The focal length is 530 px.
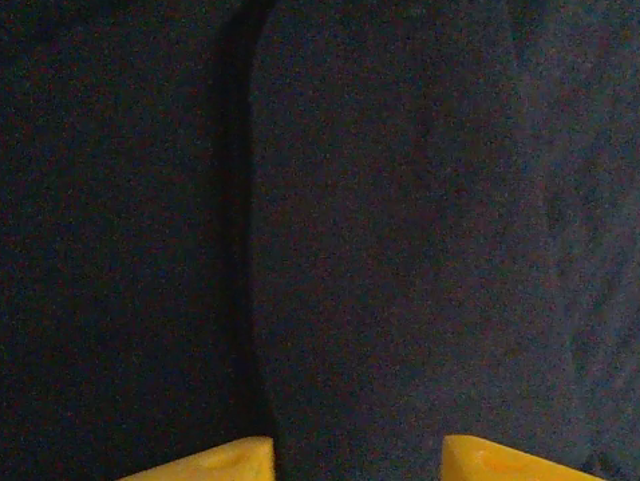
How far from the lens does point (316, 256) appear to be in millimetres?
109

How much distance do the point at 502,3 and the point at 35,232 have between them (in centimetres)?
10.9

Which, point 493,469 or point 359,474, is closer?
point 493,469

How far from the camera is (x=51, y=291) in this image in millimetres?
81

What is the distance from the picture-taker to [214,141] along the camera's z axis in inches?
3.55

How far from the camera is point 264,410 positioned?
111mm

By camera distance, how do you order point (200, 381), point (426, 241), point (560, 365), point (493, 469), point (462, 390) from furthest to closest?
1. point (560, 365)
2. point (462, 390)
3. point (426, 241)
4. point (200, 381)
5. point (493, 469)

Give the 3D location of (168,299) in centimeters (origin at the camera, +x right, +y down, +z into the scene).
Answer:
(-2.6, 1.0, 9.3)

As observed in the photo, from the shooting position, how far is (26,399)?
0.083 metres

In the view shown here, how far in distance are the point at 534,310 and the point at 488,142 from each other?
65 mm

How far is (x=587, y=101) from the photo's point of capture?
15.7cm

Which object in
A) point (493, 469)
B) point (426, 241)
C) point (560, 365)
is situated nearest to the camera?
point (493, 469)

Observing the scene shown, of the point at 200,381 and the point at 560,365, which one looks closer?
the point at 200,381

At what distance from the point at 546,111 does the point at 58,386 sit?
5.36 inches

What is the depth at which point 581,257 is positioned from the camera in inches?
7.14

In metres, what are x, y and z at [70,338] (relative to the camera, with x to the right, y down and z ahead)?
(-0.039, 0.016, 0.084)

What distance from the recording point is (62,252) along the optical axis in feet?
0.264

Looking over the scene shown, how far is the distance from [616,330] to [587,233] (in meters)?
0.065

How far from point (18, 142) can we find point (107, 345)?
0.034m

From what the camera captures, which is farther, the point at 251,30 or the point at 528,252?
the point at 528,252

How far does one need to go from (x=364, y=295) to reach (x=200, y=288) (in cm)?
4.0

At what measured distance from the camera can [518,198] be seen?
5.75 inches

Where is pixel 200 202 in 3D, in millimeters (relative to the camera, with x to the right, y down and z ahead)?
(-20, -6, 92)
